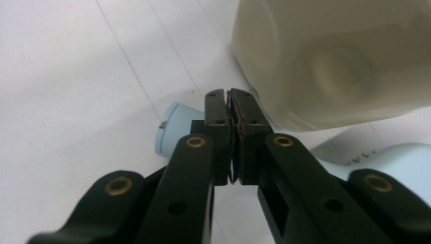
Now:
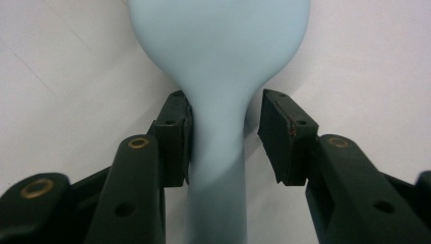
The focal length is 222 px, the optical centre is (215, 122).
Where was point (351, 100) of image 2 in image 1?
out of view
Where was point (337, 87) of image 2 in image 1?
out of view
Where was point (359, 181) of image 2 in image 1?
on the gripper
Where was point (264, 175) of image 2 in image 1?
out of view
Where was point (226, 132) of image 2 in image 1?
out of view
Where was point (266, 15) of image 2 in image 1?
out of view
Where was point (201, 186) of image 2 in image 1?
out of view
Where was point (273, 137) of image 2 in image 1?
on the gripper
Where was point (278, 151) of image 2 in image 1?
on the gripper
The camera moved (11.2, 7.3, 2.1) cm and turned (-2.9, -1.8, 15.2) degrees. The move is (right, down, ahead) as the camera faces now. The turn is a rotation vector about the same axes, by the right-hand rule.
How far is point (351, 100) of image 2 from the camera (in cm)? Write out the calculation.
In image 1: out of view, so can't triangulate
Depth: about 11.6 cm
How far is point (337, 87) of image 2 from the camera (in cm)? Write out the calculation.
In image 1: out of view, so can't triangulate
Depth: about 11.6 cm
